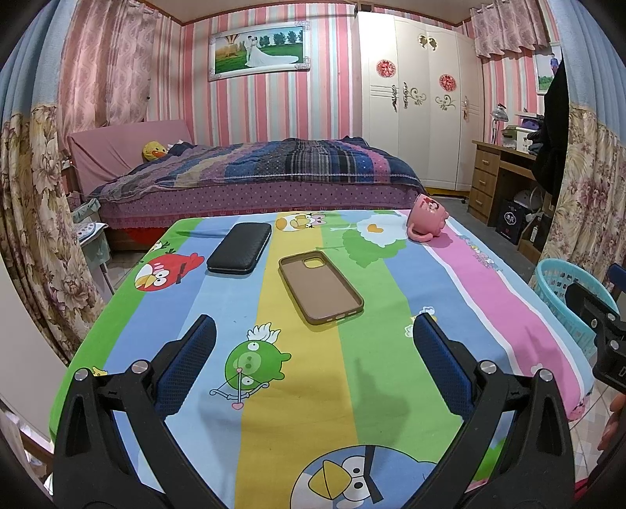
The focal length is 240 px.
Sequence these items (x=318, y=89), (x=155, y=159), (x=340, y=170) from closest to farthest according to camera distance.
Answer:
1. (x=340, y=170)
2. (x=155, y=159)
3. (x=318, y=89)

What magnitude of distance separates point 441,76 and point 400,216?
263.1cm

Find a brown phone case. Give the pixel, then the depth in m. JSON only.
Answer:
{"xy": [320, 287], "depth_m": 0.329}

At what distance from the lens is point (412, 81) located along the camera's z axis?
78.32 inches

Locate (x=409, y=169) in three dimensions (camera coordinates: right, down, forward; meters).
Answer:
(0.510, -0.422, 1.161)

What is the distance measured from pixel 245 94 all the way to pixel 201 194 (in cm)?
222.7

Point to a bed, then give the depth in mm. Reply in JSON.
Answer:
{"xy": [254, 172], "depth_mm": 1173}

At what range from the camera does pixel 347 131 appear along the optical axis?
284.7cm

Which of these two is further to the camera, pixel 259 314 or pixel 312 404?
pixel 259 314

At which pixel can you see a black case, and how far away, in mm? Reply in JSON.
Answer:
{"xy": [240, 248], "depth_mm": 406}

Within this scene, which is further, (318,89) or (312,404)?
(318,89)

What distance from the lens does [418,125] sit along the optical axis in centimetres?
222.1

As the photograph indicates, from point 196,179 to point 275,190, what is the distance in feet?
1.49

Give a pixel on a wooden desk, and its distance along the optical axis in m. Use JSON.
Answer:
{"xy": [497, 176], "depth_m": 1.573}

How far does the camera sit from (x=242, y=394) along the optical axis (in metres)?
0.19

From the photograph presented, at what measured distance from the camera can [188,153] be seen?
2.25 metres

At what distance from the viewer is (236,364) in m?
0.22

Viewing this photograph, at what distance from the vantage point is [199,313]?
0.28 m

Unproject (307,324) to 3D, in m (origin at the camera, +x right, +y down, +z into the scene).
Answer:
(-0.006, 0.088, 0.273)

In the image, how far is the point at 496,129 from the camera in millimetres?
1816

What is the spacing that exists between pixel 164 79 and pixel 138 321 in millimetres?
3316

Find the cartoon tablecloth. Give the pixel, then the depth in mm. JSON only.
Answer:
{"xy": [391, 372], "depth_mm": 209}
